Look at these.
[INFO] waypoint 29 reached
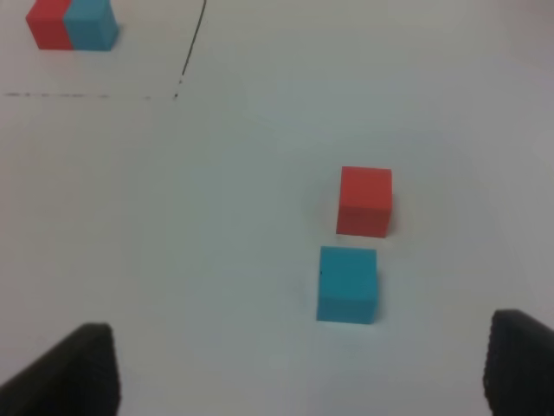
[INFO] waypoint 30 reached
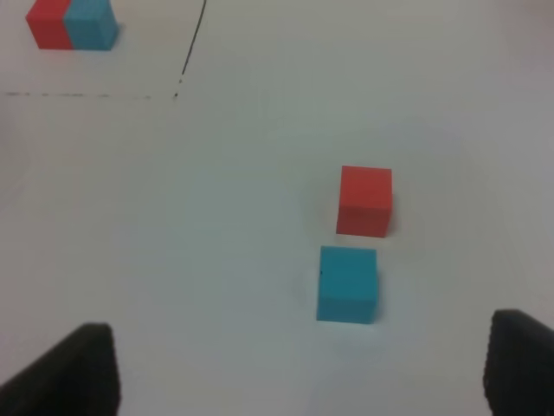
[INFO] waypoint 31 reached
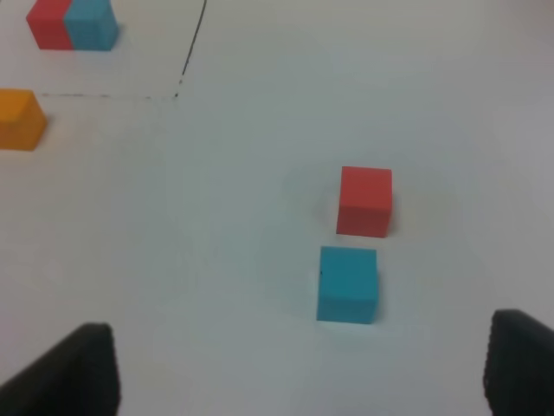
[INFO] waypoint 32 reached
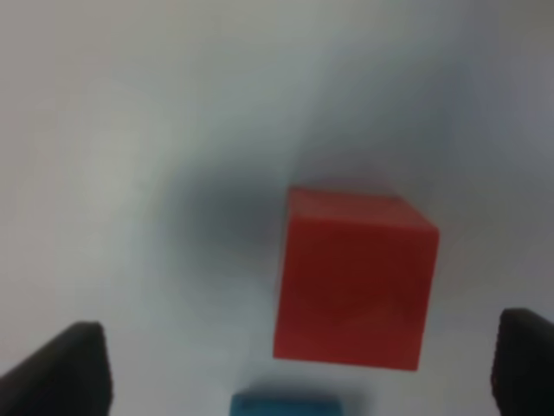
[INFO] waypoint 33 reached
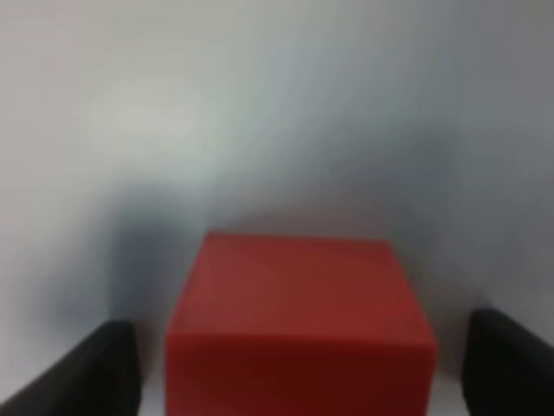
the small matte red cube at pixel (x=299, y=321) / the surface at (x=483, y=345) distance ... 47 mm
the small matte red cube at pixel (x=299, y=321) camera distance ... 83 mm
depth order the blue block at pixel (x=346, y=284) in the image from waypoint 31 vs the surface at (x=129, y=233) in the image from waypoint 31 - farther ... the surface at (x=129, y=233) in the image from waypoint 31
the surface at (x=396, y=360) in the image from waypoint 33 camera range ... 81 mm
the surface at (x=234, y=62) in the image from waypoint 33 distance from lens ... 99 mm
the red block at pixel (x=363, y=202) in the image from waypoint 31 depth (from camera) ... 385 mm
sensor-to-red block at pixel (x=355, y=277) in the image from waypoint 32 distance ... 128 mm
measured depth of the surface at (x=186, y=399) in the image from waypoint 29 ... 335 mm
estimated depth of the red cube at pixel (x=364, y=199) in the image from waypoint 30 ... 385 mm
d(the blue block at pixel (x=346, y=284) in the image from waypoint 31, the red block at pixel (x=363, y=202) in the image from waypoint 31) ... 69 mm
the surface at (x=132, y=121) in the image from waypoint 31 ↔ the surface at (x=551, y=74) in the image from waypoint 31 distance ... 427 mm
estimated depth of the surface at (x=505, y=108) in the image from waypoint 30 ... 508 mm
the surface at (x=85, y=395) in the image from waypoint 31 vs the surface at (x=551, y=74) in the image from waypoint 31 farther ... the surface at (x=551, y=74) in the image from waypoint 31
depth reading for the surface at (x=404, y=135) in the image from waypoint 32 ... 156 mm
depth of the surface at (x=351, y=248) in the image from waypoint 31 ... 367 mm
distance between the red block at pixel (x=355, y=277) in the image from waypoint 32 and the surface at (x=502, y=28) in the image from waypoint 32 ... 86 mm
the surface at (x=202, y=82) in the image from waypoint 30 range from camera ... 545 mm
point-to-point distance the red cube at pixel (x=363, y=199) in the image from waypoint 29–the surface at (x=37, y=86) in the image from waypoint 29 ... 371 mm
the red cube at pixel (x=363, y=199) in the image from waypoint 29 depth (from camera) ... 386 mm
